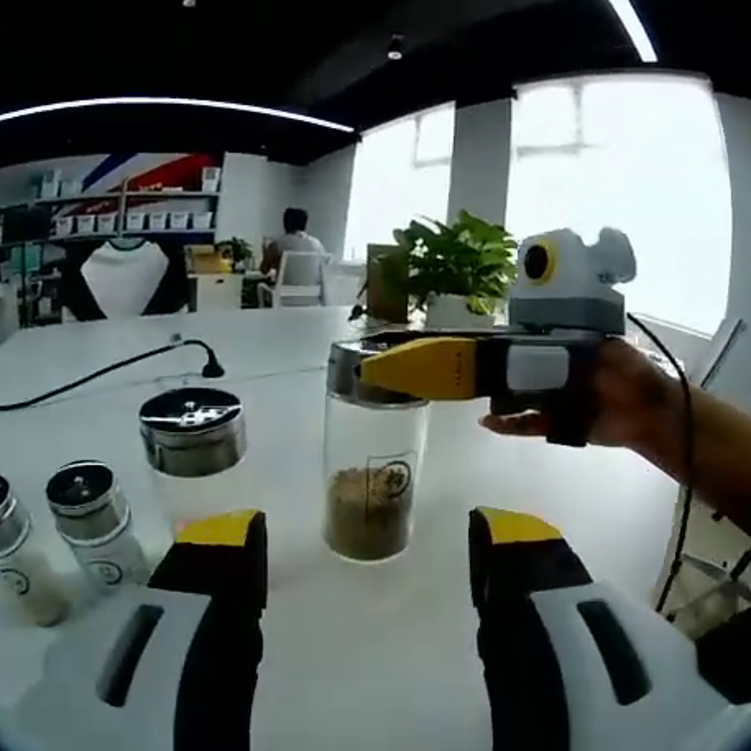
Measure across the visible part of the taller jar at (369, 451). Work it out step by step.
True size ~ 5.0 cm
Endpoints: (324, 451), (423, 451)
Size in the image = 423 - 324 = 99 px
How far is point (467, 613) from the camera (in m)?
0.172
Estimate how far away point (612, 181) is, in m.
1.705
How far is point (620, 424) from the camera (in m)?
0.187
